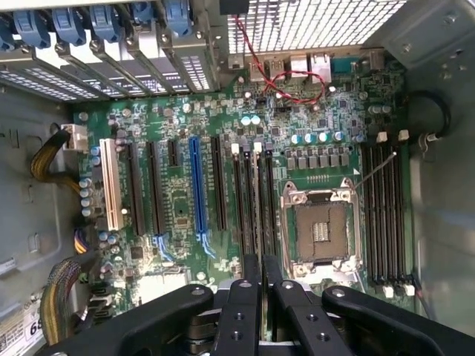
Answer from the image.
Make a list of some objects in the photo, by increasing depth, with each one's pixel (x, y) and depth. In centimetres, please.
1. black yellow cable bundle: [55, 312]; 20.8 cm
2. black yellow cable bundle: [41, 161]; 21.6 cm
3. black cable: [436, 99]; 23.8 cm
4. black yellow cable bundle: [81, 246]; 25.2 cm
5. black cable: [428, 311]; 27.4 cm
6. green motherboard: [207, 181]; 28.8 cm

